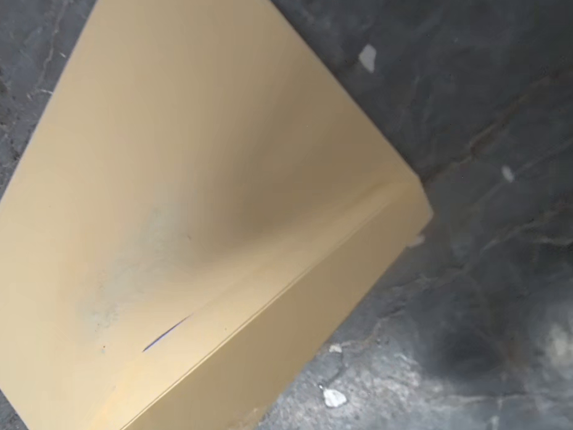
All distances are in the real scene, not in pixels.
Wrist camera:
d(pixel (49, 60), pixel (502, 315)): 171 mm
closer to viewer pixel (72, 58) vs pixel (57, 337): pixel (72, 58)
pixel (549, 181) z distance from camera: 112 mm
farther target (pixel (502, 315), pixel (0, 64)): pixel (0, 64)
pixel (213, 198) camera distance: 141 mm
